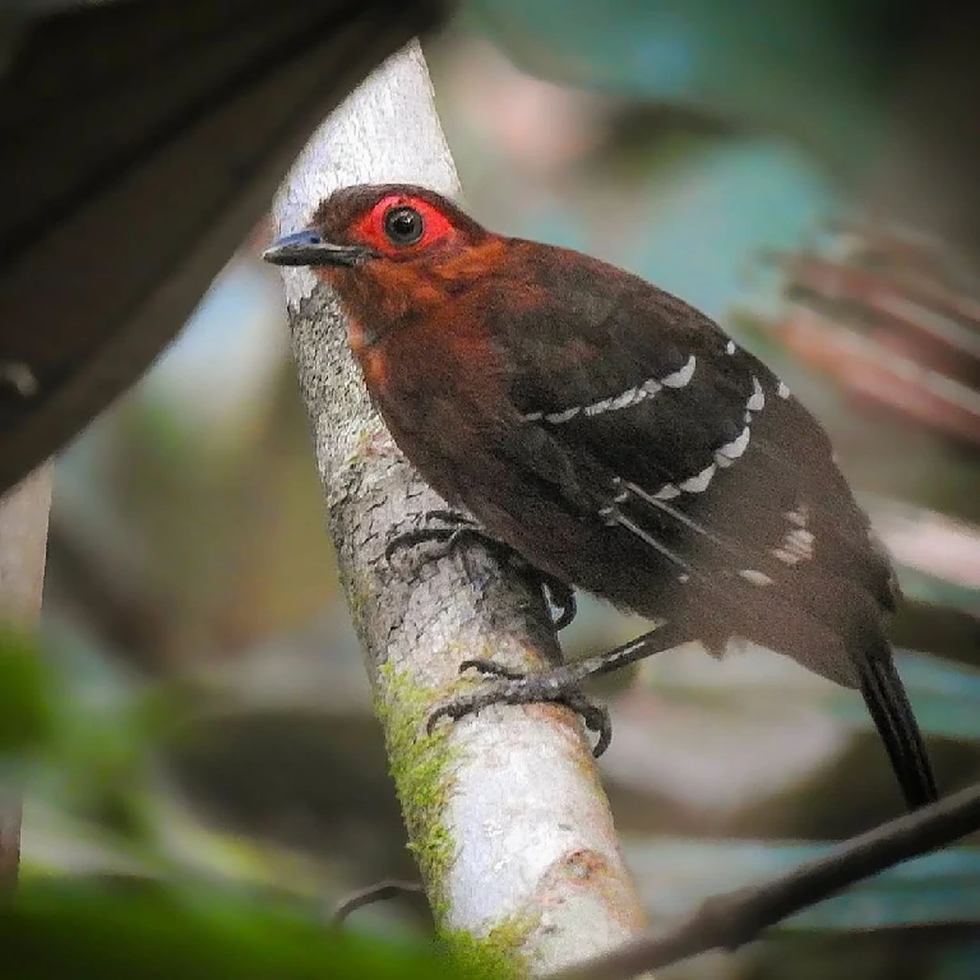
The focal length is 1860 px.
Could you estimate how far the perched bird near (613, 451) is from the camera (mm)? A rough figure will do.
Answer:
About 295 millimeters.
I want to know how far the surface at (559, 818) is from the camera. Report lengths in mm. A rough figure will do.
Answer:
About 260 millimeters.
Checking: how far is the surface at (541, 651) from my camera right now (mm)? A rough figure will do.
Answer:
About 301 millimeters.
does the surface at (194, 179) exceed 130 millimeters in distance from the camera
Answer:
Yes.
